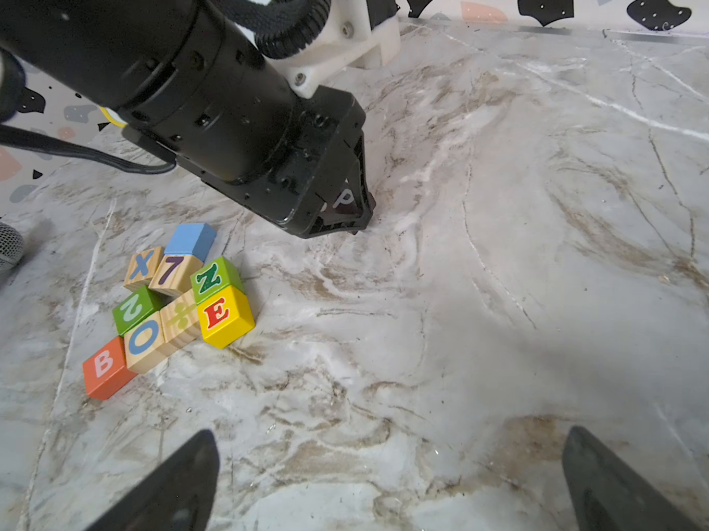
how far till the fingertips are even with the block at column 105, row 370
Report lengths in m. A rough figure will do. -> 0.12 metres forward.
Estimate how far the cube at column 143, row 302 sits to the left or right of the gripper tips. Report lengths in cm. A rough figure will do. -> It comes to 19 centimetres to the left.
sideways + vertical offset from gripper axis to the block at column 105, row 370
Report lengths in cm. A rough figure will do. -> You'd move 20 centimetres to the left and 9 centimetres down.
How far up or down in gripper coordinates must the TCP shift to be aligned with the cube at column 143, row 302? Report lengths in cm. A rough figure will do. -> For the arm to point straight at the cube at column 143, row 302, its up/down shift in the tool frame is 7 centimetres down.
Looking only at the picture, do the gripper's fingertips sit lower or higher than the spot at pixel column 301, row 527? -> The gripper's fingertips are higher in the picture.
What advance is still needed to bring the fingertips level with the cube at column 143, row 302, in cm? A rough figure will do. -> 16 centimetres or so.
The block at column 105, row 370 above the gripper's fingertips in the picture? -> Yes.
